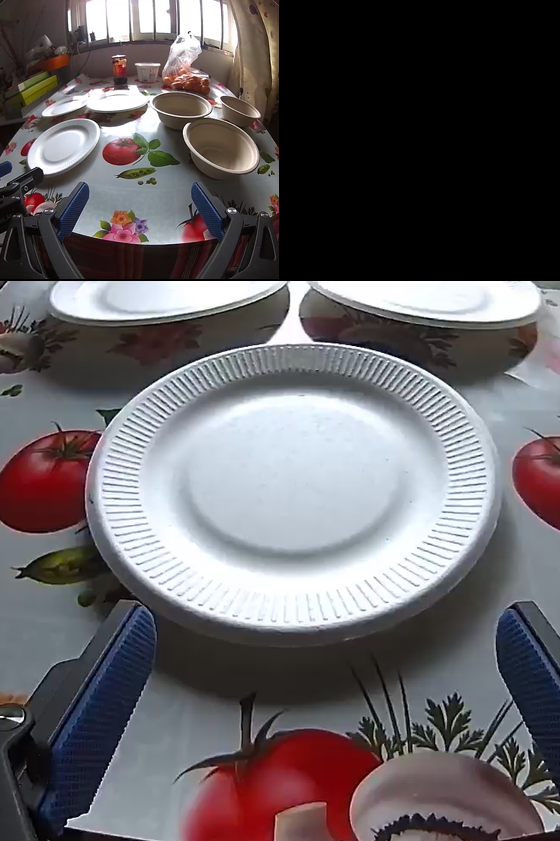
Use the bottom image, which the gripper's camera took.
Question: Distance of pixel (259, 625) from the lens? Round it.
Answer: From the viewpoint of this photo, pixel (259, 625) is 17 centimeters away.

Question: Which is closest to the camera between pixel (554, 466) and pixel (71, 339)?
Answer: Of pixel (554, 466) and pixel (71, 339), the one in front from the camera's view is pixel (554, 466).

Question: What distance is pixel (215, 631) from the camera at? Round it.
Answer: Looking through the camera, pixel (215, 631) is about 17 centimeters away.

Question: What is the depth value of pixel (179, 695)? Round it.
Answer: Judging by eye, pixel (179, 695) is 17 centimeters from the camera.

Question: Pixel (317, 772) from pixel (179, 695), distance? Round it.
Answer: From pixel (317, 772) to pixel (179, 695) it is 5 centimeters.

